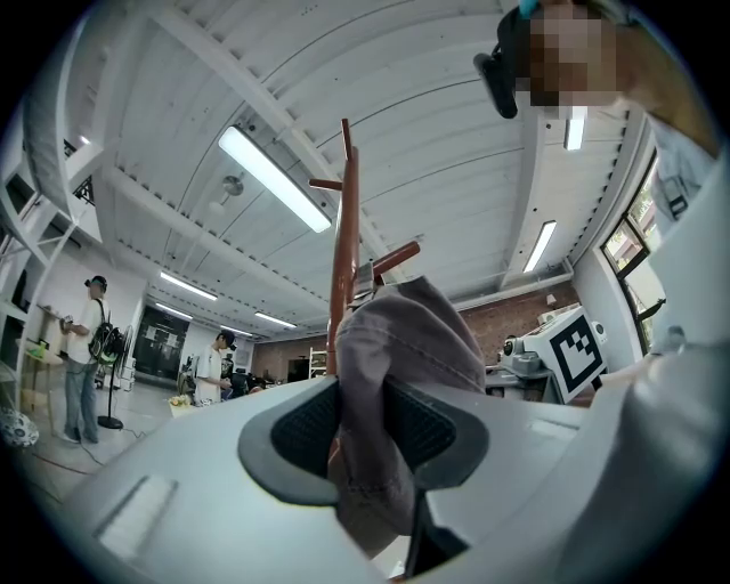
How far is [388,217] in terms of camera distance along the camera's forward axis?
2005 mm

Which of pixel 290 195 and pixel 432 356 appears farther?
pixel 290 195

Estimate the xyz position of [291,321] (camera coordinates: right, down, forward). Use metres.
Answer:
(-2.189, 0.899, 4.838)

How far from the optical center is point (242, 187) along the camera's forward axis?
1.15 meters

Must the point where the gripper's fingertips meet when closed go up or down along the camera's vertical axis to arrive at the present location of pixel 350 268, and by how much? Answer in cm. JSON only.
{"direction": "up", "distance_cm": 7.8}

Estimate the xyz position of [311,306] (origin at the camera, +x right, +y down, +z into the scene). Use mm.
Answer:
(-1317, 382, 4138)

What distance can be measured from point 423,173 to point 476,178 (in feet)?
1.98

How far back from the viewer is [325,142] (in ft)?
4.00

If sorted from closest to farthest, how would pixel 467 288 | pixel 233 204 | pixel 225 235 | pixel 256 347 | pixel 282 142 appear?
pixel 282 142, pixel 233 204, pixel 225 235, pixel 467 288, pixel 256 347

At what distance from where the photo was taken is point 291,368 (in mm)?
5230

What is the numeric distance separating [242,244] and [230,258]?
338mm

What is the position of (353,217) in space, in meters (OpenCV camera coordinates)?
(-0.017, -0.103, 0.228)

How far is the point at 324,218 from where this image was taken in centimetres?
154.1

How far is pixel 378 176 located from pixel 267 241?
175.8 centimetres

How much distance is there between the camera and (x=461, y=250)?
251.7cm

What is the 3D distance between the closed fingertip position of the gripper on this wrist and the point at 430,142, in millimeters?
1871

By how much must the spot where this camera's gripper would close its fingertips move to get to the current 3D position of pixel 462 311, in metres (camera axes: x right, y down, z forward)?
(2.409, 0.473, 3.828)

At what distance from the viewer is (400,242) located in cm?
238.9

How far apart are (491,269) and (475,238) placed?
1.14 metres

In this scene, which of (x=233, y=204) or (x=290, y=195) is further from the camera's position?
(x=233, y=204)

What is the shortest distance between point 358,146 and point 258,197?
123.0 cm

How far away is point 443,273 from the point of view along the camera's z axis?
3090 mm

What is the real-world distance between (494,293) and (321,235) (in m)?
3.92

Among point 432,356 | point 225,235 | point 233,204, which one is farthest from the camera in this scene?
point 225,235

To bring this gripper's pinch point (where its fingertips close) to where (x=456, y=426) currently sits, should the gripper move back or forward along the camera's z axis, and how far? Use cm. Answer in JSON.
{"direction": "back", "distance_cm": 4.8}

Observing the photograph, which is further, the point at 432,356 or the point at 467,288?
the point at 467,288

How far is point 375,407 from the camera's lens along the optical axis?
0.10 meters
